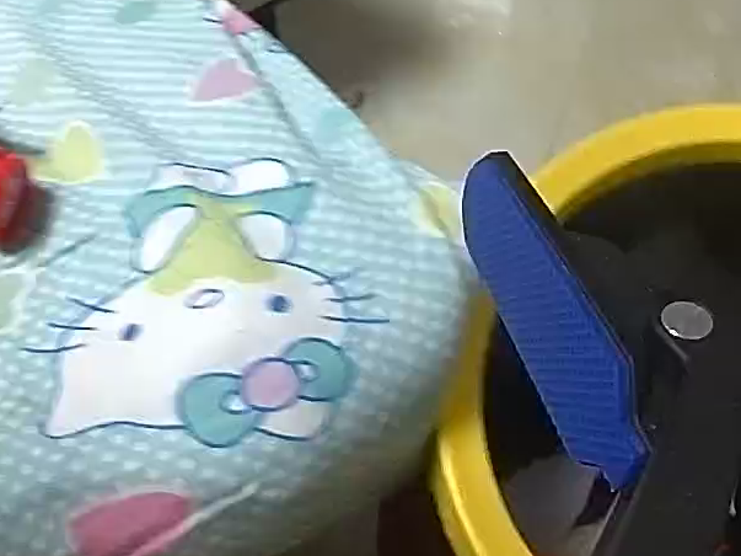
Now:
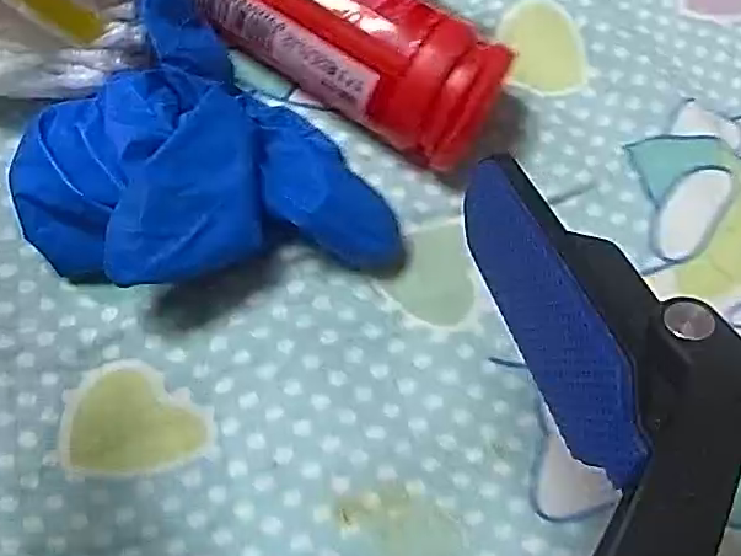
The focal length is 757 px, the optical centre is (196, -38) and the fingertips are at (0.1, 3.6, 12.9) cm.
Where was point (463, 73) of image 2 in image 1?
out of view
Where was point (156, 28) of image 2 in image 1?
out of view
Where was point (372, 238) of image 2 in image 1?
out of view
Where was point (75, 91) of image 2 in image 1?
out of view
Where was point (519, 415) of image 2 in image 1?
[42, 380]
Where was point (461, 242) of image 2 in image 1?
[12, 284]
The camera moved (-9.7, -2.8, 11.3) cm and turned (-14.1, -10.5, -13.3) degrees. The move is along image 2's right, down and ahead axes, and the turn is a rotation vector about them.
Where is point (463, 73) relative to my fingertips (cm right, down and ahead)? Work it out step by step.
Same point in image 1: out of view, so can't triangulate
Depth: about 16.2 cm
Right of the camera: about 6.0 cm
Down from the camera: about 2.5 cm
Offset = (right, down, depth) - fingertips = (6.0, 2.5, 16.2) - (0.1, 3.6, 12.9) = (5.9, -1.1, 3.3) cm
If I closed now, would that point be between the fingertips? no
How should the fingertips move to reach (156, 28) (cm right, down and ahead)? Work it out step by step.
Same point in image 1: out of view, so can't triangulate
Depth: about 17.8 cm
Right of the camera = (x - centre x) * depth / focal length = (156 - 196) * 17.8 / 757 = -0.9 cm
Down from the camera = (y - centre y) * depth / focal length = (28 - (-38)) * 17.8 / 757 = 1.6 cm
Offset = (right, down, depth) - fingertips = (-0.9, 1.6, 17.8) - (0.1, 3.6, 12.9) = (-1.0, -2.0, 4.9) cm
If I closed now, would that point be between the fingertips? no
